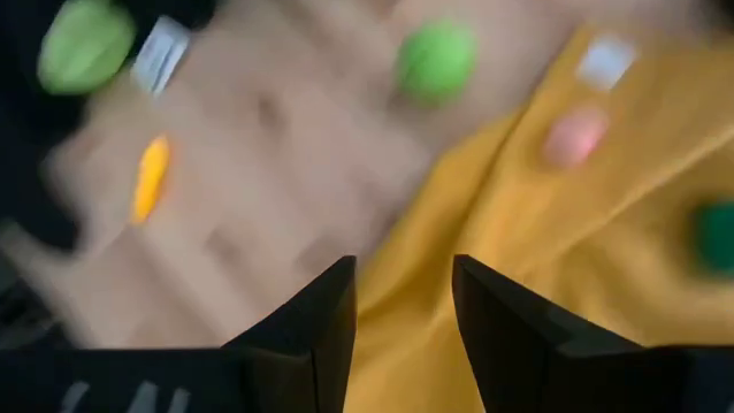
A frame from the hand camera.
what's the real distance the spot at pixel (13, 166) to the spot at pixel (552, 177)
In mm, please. 420 millimetres
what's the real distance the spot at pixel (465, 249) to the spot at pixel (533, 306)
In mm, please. 183 millimetres
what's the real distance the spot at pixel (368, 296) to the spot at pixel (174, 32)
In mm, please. 269 millimetres
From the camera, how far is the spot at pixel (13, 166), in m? 0.306 metres
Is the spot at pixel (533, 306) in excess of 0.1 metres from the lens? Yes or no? No
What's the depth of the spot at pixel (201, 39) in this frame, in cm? 31.3 centimetres
